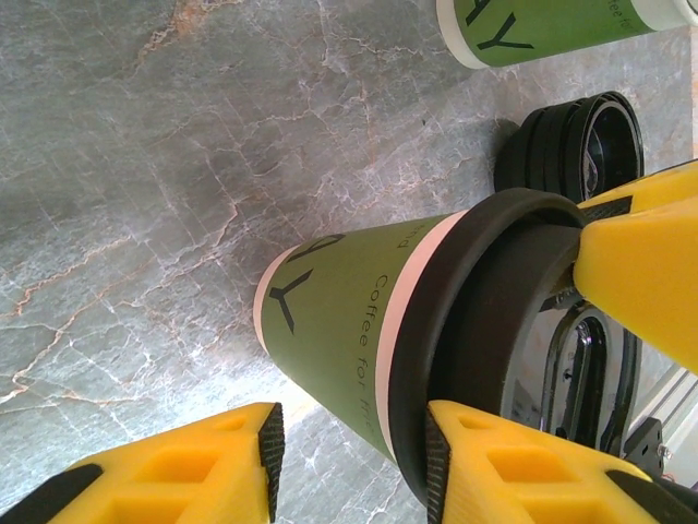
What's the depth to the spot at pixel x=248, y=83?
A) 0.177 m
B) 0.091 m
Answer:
A) 0.177 m
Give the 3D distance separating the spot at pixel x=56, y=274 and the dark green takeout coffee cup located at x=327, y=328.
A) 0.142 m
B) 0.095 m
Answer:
B) 0.095 m
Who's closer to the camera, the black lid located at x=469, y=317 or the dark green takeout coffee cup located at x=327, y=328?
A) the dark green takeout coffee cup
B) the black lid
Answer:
B) the black lid
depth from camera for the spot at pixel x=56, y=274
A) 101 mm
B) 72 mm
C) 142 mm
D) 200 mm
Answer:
C) 142 mm
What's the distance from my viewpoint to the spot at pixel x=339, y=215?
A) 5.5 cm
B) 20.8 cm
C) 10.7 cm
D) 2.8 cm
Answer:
B) 20.8 cm
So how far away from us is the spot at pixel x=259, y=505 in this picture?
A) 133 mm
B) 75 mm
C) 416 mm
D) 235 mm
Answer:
B) 75 mm
